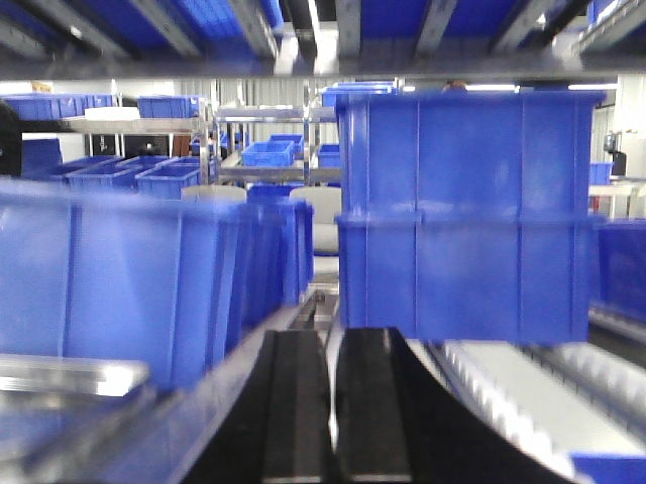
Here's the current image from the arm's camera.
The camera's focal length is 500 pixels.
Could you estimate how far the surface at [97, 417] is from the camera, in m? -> 0.381 metres.
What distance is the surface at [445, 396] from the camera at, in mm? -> 87 millimetres.
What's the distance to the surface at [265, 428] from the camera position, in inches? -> 3.2 inches.
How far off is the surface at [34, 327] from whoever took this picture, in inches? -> 18.2 inches.
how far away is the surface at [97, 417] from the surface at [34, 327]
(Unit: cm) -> 13.4 centimetres.
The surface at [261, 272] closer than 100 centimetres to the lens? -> Yes.
